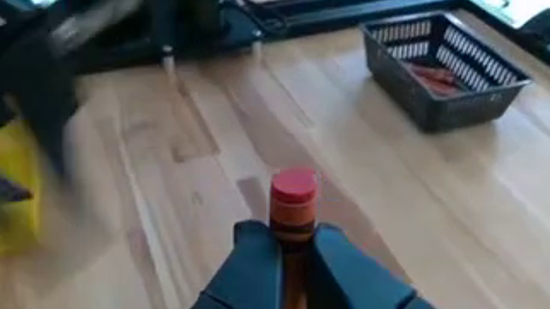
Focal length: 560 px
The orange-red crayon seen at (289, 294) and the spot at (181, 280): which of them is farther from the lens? The more distant is the spot at (181, 280).
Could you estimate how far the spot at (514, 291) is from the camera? Its depth is about 413 mm.
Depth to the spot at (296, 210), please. Somewhere near 98 mm.
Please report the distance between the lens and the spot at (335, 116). About 571 mm.
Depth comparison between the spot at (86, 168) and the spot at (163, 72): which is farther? It's the spot at (163, 72).
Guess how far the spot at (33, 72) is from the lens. It's 200 mm away.
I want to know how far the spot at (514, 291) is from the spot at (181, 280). I'd say 245 mm.
